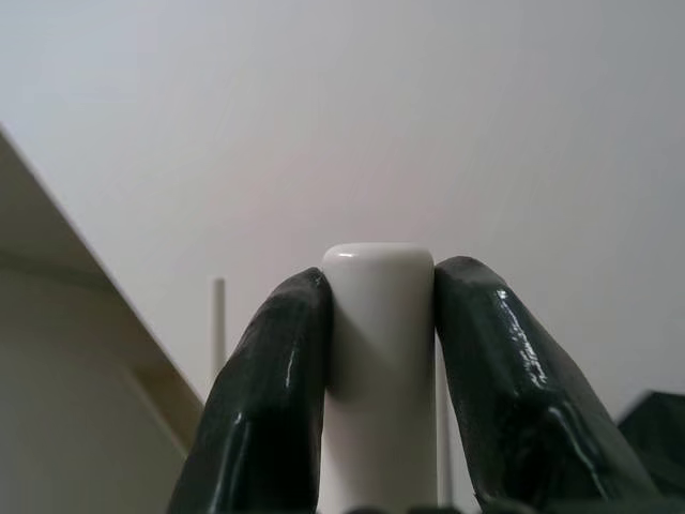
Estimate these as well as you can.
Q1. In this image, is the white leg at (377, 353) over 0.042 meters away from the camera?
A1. Yes.

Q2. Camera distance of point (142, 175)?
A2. The depth is 0.858 meters.

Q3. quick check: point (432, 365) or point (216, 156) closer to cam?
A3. Closer: point (432, 365)

